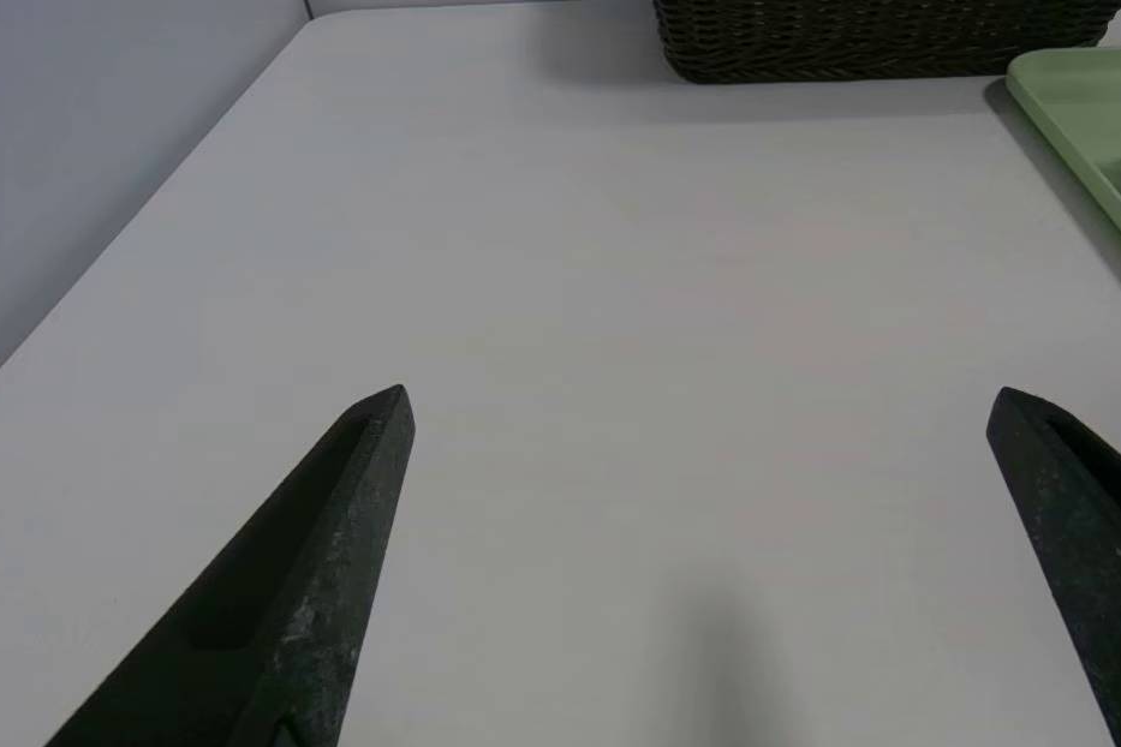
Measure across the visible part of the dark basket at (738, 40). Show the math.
Physical span ~ 23.2 cm
Edge pixels: (663, 41), (1096, 41)
Span in pixels = 1096 - 663 = 433 px
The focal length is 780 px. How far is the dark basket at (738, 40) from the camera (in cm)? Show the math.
Distance = focal length * physical span / span in pixels = 780 * 23.2 / 433 = 41.8 cm
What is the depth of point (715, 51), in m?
0.416
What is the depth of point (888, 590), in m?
0.204
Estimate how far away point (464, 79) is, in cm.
45.4
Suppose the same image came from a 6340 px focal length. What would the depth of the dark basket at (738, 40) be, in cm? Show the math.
Distance = focal length * physical span / span in pixels = 6340 * 23.2 / 433 = 339.7 cm
